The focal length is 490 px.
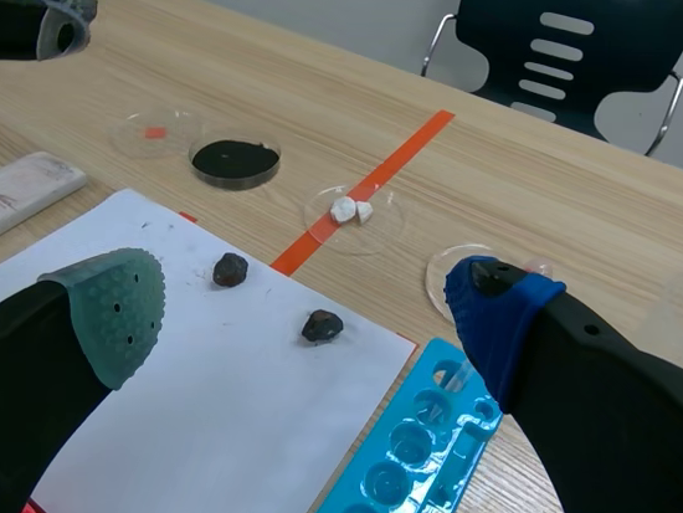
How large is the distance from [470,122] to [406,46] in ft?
2.509

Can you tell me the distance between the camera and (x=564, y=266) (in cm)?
42.1

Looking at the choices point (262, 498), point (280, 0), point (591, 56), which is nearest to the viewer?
point (262, 498)

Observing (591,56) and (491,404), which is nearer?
(491,404)

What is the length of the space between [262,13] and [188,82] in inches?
34.17

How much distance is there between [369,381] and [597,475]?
25.6cm

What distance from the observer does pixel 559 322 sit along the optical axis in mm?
88

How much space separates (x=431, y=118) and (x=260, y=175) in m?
0.232

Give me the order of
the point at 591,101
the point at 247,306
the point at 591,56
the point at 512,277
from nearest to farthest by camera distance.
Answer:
the point at 512,277
the point at 247,306
the point at 591,56
the point at 591,101

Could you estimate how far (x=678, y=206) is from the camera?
49.1 cm

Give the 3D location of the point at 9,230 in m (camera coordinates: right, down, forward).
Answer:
(-0.276, -0.022, 0.406)

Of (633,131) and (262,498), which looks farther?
(633,131)

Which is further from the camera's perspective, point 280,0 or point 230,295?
point 280,0

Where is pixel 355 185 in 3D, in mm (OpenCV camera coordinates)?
(14, -69, 477)

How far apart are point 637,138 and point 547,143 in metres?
0.810

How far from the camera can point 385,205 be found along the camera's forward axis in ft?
1.511

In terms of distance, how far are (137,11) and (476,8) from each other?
0.701 m

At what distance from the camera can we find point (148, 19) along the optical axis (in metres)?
0.720

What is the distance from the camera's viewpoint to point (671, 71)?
992mm

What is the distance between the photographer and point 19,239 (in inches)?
15.73

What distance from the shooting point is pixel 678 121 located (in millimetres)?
1143

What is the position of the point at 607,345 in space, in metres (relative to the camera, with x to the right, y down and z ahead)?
(0.044, 0.015, 0.079)

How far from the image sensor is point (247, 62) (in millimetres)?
645
